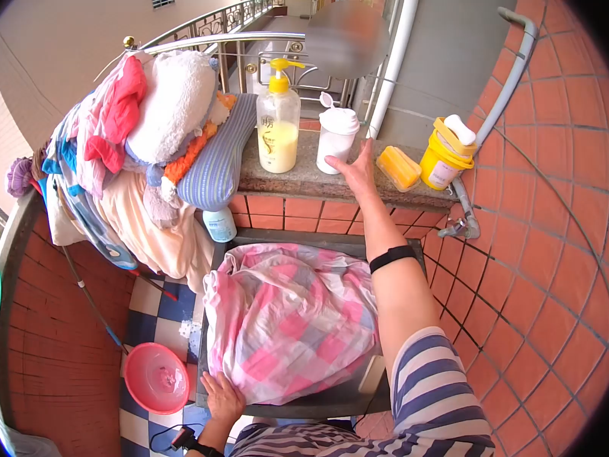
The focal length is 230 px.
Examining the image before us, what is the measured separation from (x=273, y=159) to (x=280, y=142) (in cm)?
4.6

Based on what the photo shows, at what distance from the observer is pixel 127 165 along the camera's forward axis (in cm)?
40.4

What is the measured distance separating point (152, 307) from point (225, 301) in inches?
40.40

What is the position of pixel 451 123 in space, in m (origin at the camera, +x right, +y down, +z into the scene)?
(0.362, -0.252, 0.443)

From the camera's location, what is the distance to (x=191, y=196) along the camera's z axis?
42.2 centimetres

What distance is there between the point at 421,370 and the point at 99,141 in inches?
23.94

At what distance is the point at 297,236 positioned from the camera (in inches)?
29.76

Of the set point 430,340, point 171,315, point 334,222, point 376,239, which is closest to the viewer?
point 430,340

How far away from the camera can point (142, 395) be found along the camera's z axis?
2.630 feet

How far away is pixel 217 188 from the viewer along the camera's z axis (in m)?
0.424

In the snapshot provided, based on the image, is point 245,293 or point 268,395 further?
point 245,293

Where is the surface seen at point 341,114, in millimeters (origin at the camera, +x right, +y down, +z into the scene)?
(77, -224, 417)

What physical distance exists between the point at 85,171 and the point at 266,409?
721 mm

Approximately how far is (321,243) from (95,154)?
2.211 ft

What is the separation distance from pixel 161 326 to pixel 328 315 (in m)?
1.124

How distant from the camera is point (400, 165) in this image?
51.6 centimetres

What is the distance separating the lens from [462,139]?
0.430 meters

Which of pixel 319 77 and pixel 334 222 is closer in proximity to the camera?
pixel 334 222

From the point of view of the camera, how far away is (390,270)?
0.336 meters

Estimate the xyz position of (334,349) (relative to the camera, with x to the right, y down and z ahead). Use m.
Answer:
(0.092, 0.352, 0.615)

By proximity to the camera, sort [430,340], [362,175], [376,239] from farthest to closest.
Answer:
[362,175] → [376,239] → [430,340]

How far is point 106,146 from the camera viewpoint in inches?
11.86
